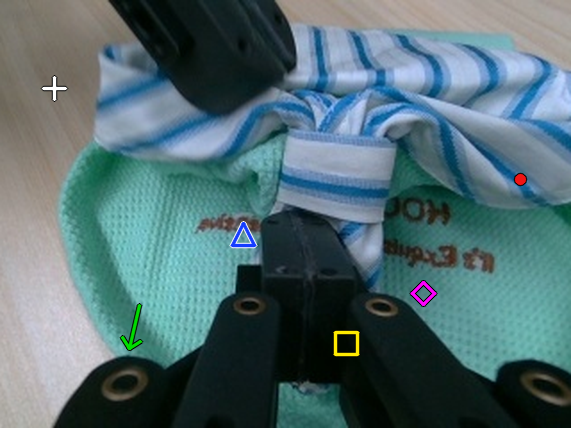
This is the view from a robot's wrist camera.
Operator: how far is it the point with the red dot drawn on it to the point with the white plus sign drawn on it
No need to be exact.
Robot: about 19 centimetres
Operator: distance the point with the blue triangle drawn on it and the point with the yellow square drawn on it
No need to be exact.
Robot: about 7 centimetres
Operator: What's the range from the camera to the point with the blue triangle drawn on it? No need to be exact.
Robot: about 14 centimetres
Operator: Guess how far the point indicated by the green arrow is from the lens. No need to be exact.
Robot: about 12 centimetres
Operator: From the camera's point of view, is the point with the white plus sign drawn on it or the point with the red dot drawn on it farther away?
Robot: the point with the white plus sign drawn on it
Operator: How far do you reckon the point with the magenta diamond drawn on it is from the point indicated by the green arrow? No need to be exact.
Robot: about 9 centimetres
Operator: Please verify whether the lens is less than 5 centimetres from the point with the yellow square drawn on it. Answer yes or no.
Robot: no
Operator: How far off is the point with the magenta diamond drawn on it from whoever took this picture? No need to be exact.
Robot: about 13 centimetres
